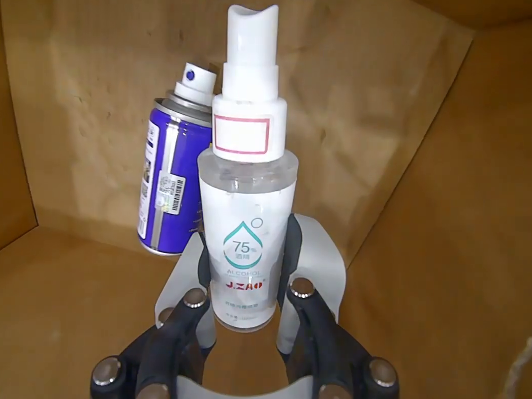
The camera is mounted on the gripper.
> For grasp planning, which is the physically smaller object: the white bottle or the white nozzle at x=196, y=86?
The white nozzle
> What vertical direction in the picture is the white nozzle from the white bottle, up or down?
Up
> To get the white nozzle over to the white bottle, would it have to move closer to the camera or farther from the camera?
Closer
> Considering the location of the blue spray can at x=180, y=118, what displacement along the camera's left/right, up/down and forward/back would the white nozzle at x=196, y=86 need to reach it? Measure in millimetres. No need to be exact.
Left: 8 mm, down: 19 mm, back: 2 mm
